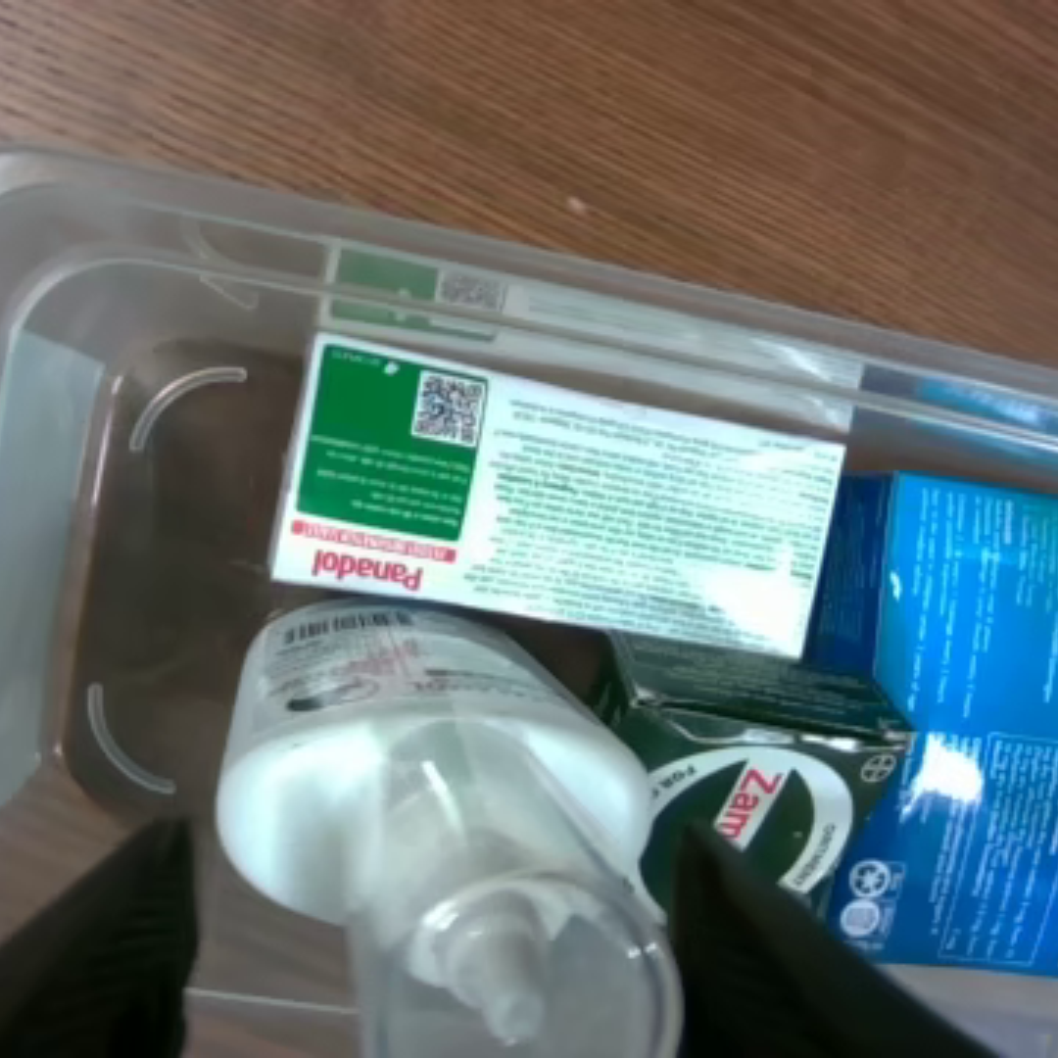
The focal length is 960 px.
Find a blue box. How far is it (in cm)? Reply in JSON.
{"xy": [1006, 603], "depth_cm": 20.7}
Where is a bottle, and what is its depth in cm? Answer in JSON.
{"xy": [430, 792], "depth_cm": 11.6}
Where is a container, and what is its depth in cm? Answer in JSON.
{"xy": [33, 377], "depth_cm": 16.5}
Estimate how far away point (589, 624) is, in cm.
20.4
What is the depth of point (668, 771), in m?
0.19
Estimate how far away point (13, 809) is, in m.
0.22
